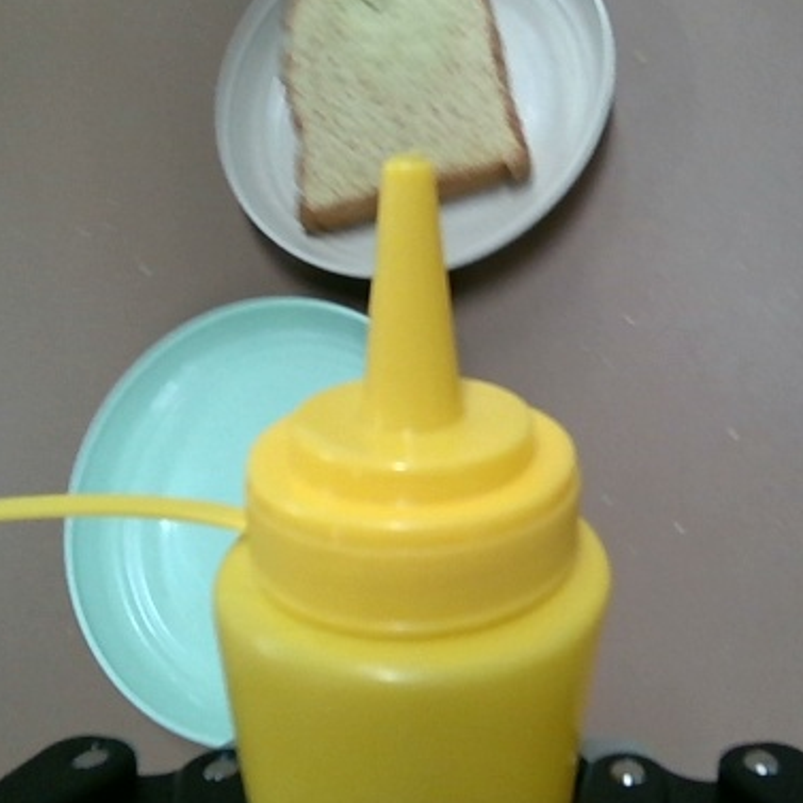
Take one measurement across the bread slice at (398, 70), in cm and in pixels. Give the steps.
Physical span ≈ 10.8 cm
Opposite edges: (290, 98), (500, 44)
Span in pixels = sqrt((500 - 290)^2 + (98 - 44)^2) = 217 px
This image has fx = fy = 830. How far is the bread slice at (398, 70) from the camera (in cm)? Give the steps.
Distance = focal length * physical span / span in pixels = 830 * 10.8 / 217 = 41.3 cm
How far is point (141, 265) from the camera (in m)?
0.437
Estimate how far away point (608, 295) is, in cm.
37.9
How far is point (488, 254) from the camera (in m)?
0.396
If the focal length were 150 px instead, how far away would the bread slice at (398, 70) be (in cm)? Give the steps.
Distance = focal length * physical span / span in pixels = 150 * 10.8 / 217 = 7.5 cm
